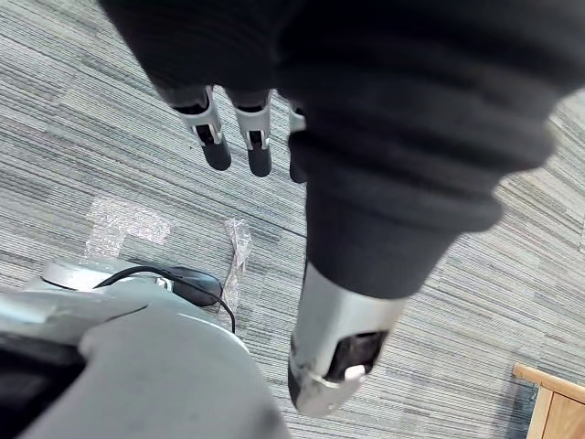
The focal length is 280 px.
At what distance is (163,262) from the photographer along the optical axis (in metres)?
0.538

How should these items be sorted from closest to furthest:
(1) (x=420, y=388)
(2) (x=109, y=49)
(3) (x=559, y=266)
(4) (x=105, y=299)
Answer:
(4) (x=105, y=299), (2) (x=109, y=49), (1) (x=420, y=388), (3) (x=559, y=266)

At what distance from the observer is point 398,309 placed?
7.3 centimetres

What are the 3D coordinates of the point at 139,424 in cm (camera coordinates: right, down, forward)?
(-4.4, 5.4, 7.6)

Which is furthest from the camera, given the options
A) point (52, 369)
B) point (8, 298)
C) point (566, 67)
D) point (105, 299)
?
point (105, 299)

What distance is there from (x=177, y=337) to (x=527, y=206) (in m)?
1.021

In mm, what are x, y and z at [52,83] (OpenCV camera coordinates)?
(-440, -257, 488)

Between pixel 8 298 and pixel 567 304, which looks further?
pixel 567 304

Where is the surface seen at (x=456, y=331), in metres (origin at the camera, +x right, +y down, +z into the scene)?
(0.418, 0.276, 0.740)

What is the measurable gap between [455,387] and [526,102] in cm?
90.1

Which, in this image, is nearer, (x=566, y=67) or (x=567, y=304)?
(x=566, y=67)

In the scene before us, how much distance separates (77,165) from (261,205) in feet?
1.109

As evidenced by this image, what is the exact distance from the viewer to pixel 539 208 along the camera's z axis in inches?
33.10

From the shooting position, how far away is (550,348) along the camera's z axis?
0.854 metres

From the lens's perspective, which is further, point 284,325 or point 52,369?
point 284,325

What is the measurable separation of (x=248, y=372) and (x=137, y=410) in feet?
0.182

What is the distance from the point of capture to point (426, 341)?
2.332 feet

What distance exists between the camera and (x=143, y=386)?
0.294 feet

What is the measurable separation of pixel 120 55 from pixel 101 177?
0.766 feet

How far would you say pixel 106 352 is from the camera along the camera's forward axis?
0.099m

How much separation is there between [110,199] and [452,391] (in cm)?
92.7

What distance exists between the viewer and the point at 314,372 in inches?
2.29

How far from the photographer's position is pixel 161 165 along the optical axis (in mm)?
537
